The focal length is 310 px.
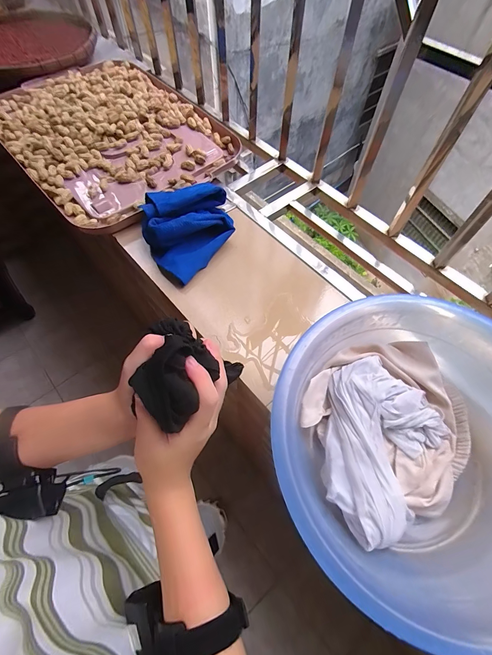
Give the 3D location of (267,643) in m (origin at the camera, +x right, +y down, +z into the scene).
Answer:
(0.074, 1.097, 1.074)

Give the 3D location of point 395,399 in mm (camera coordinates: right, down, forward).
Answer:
(193, 92, 392)

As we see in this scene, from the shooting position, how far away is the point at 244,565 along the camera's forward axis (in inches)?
44.94

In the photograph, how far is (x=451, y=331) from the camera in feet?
1.325

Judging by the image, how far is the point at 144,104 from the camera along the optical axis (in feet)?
2.497

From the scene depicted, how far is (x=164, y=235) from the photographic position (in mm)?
528

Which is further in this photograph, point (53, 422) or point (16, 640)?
point (53, 422)

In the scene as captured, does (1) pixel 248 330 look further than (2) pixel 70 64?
Yes

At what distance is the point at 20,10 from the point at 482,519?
70.84 inches

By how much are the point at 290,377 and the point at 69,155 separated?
2.294 ft

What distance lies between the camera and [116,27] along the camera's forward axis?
118.8cm

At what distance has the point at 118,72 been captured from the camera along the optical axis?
2.708 feet

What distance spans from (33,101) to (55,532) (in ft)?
3.221

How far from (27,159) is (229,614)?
87.5cm

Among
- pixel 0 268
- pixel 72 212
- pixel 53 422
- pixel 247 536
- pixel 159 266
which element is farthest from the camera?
pixel 0 268

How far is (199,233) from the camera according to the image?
55.7cm

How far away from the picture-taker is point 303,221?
678 mm

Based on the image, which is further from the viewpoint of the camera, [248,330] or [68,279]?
[68,279]

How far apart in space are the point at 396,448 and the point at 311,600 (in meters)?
1.068

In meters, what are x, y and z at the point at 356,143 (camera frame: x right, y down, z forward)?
(0.266, -0.443, 0.726)

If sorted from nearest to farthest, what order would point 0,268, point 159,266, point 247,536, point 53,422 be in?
point 53,422 < point 159,266 < point 247,536 < point 0,268

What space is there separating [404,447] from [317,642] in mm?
1144

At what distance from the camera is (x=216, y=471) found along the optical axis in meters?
1.266
